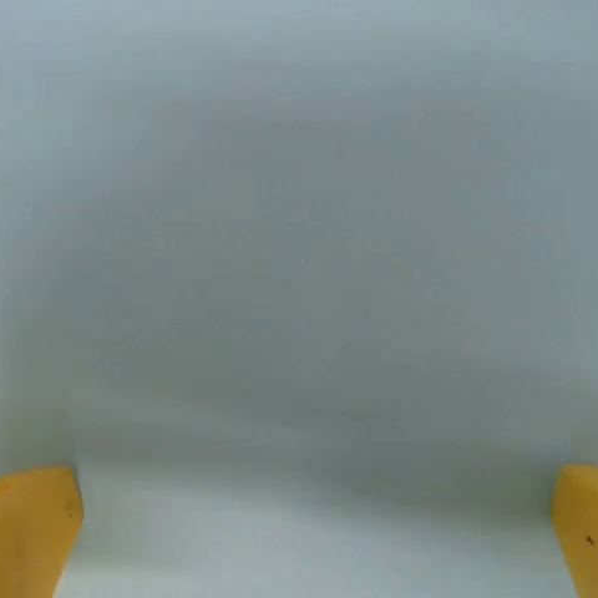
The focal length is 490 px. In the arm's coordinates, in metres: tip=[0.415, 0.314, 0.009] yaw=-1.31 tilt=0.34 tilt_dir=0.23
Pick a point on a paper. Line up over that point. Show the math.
Paper: pixel (312, 249)
Going straight down, the gripper lands at: (315, 489)
Error right in the picture ~ 0.000 m
Error up in the picture ~ 0.046 m
Picture right, in the arm's axes = (cos(yaw), sin(yaw)) = (cos(-1.31), sin(-1.31)) = (0.258, -0.966)
Picture up, in the arm's axes = (-sin(yaw), cos(yaw)) = (0.966, 0.258)
Move = error right * picture right + error up * picture up = 0.000 * (0.258, -0.966) + 0.046 * (0.966, 0.258) = (0.044, 0.012) m
Target = tip + move = (0.415, 0.314) + (0.044, 0.012) = (0.459, 0.326) m
Distance to move = sqrt(0.044**2 + 0.012**2) = 0.046 m
Lined up before the move (within 0.02 m)? 0.046 >= 0.02, so no
